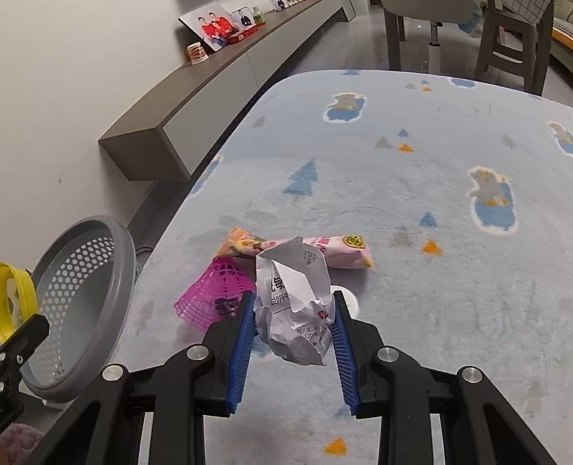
Q1. Give me the depth of the wall shelf located at (208,107). Reply in plain English.
A1. The estimated depth of the wall shelf located at (208,107) from the camera is 80.6 cm.

Q2. Is point (284,11) out past 100 cm from the camera? True or false?
A2. true

Q3. what depth is point (400,132) at
Reply in plain English.
A3. Judging by eye, point (400,132) is 31.1 cm from the camera.

Q4. Who's farther from the camera here, point (343,89) or point (428,314)? Reply in plain English.
A4. As for point (343,89) and point (428,314), the farther away is point (343,89).

Q5. How far is point (209,397) from where the picture was taken? Reply in plain English.
A5. From the lens, point (209,397) is about 6.2 cm away.

